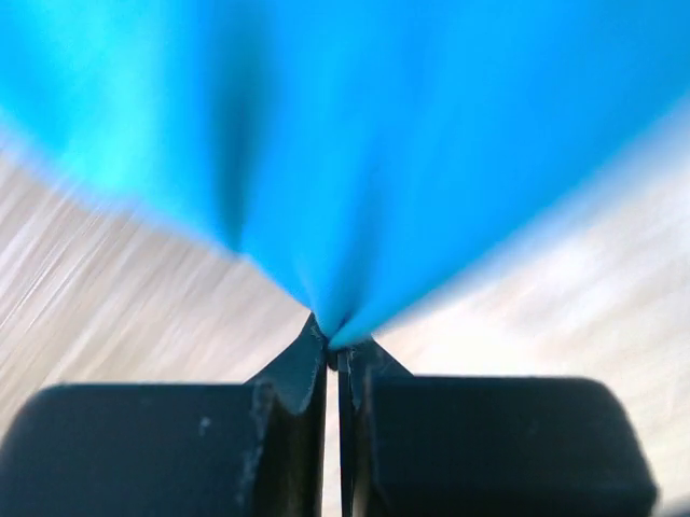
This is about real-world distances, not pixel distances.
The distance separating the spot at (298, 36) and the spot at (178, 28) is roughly four centimetres.
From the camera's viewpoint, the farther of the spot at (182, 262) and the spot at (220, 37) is the spot at (182, 262).
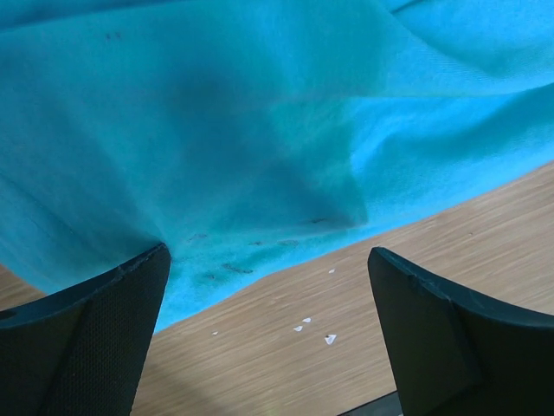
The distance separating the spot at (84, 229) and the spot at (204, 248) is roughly five centimetres.
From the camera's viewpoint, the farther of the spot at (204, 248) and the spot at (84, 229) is the spot at (204, 248).
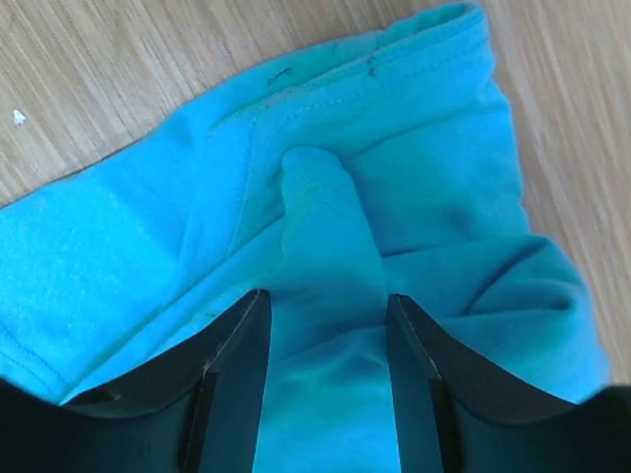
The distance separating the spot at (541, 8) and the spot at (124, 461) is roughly eighteen centimetres.
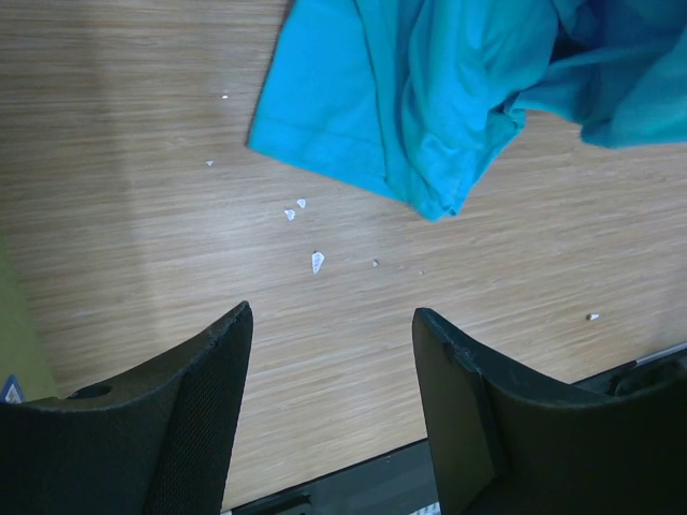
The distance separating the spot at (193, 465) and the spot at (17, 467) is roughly five centimetres.
